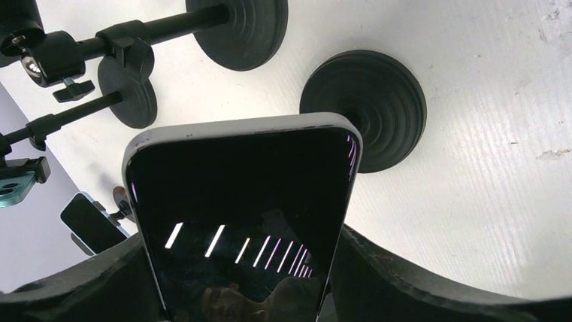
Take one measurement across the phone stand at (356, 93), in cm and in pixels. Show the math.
True span ~ 10.5 cm
Endpoints: (325, 61), (411, 150)
Span in the image = sqrt((411 - 325)**2 + (150 - 61)**2) = 124 px
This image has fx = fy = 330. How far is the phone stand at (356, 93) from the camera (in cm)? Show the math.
Distance = focal length * true span / span in the image = 330 * 10.5 / 124 = 27.9 cm
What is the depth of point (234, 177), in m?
0.094
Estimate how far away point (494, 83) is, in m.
0.227
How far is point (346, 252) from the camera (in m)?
0.117
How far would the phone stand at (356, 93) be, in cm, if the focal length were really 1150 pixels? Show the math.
Distance = focal length * true span / span in the image = 1150 * 10.5 / 124 = 97.4 cm
